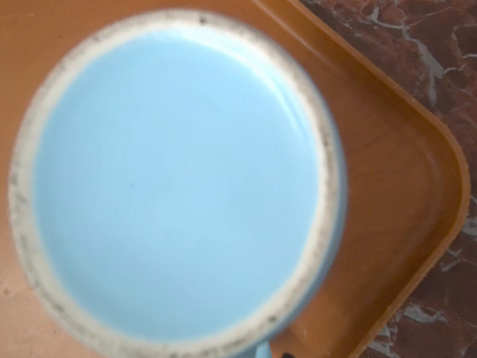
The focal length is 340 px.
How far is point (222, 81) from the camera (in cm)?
5.9
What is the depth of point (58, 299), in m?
0.057
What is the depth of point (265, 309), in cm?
5.4
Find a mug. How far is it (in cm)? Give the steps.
Location: (177, 185)
Edges: (15, 144), (333, 260)
Size in pixels = sqrt((333 - 15)^2 + (260 - 144)^2) = 338 px
Actual size ≈ 5.9 cm
Distance = focal length * actual size / size in pixels = 340 * 5.9 / 338 = 5.9 cm
